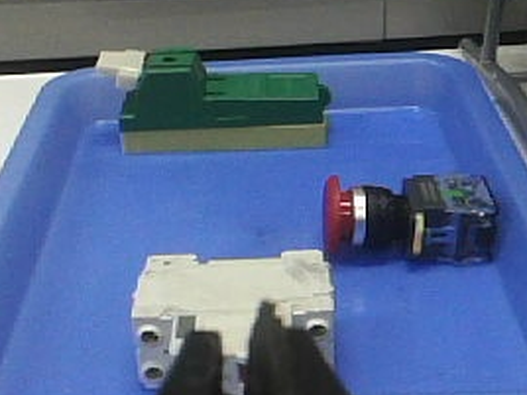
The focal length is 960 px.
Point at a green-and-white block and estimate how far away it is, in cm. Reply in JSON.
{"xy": [215, 105], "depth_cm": 54.1}
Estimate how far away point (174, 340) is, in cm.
34.9
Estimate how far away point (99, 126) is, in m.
0.585
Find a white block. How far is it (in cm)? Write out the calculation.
Location: (233, 311)
Endpoints: (132, 324), (335, 298)
Size in pixels = √((335 − 132)² + (324 − 298)²) = 205 px
Physical size ≈ 7.7 cm
Depth = focal length × physical size ÷ size in pixels = 960 × 7.7 ÷ 205 = 36.1 cm
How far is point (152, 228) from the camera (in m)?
0.482
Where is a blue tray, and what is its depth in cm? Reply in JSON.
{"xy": [93, 376], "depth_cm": 38.4}
